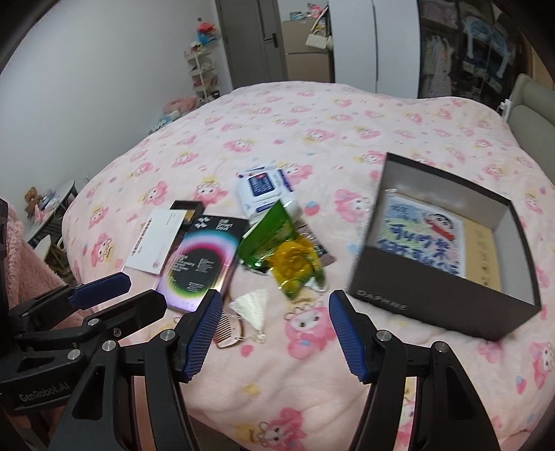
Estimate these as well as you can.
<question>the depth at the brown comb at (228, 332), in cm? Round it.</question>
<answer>25 centimetres</answer>
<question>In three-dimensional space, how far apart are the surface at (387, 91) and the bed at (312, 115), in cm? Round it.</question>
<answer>135 centimetres</answer>
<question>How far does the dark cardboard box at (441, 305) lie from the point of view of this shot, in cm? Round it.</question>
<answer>19 centimetres</answer>
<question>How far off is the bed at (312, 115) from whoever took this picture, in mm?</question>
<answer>694 millimetres</answer>
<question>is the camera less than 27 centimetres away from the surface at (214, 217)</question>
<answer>no</answer>
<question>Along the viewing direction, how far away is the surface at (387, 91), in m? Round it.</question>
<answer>1.36 metres</answer>
